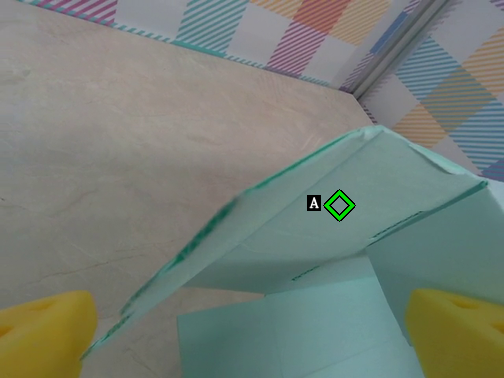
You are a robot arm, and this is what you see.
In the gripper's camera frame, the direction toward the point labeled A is up.
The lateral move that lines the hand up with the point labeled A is 2.3 centimeters right.
